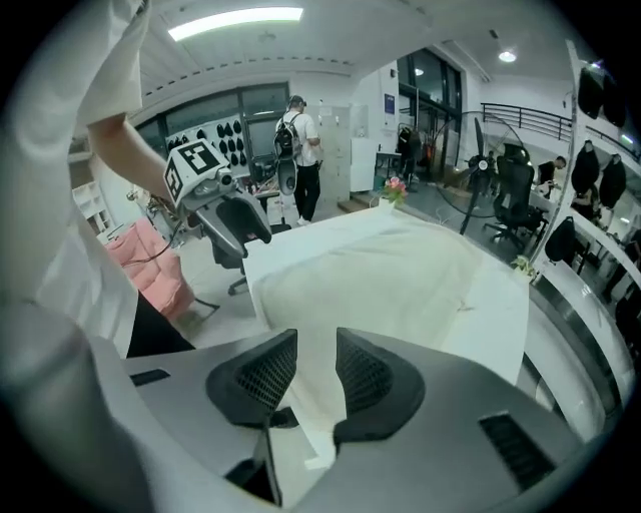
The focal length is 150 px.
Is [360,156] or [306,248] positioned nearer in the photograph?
[306,248]

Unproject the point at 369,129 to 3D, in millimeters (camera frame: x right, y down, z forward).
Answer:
(948, -2389, 2342)

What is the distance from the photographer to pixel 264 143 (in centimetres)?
238.3

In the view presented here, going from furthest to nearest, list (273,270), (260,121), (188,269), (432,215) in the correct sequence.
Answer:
(260,121) > (432,215) > (188,269) > (273,270)

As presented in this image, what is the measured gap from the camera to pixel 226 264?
0.951 metres

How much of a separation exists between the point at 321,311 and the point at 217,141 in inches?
131.82

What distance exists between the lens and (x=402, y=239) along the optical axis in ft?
1.508

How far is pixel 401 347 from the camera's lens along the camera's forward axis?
7.3 cm

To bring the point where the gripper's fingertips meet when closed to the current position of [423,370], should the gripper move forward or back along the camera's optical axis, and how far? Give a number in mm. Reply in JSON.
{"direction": "back", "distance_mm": 58}

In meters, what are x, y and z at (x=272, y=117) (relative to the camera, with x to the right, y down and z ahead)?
(-0.857, -2.517, 2.158)

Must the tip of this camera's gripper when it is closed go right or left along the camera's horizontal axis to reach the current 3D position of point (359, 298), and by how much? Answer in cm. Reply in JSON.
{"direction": "right", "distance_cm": 8.6}

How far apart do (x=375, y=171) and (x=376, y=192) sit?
444 millimetres

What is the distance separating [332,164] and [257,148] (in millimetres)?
1440

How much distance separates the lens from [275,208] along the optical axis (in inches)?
102.62

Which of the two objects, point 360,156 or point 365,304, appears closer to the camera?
point 365,304

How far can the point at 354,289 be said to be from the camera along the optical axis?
12.18 inches

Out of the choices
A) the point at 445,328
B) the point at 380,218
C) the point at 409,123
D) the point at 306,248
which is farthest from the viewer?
the point at 409,123

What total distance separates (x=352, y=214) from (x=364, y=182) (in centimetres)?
253.9

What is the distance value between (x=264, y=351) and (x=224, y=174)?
0.244 m

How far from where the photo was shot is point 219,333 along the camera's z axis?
0.940 meters

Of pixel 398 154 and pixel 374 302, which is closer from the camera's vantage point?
pixel 374 302

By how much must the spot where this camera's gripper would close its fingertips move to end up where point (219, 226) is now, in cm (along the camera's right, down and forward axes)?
(-13.7, -9.3, 8.8)

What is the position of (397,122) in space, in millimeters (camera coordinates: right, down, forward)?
(1664, -2829, 2426)

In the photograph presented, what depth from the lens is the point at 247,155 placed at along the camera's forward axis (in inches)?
93.98

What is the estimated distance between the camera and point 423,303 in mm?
266

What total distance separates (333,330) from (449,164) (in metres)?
5.387

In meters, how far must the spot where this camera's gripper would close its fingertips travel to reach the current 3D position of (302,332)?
0.153
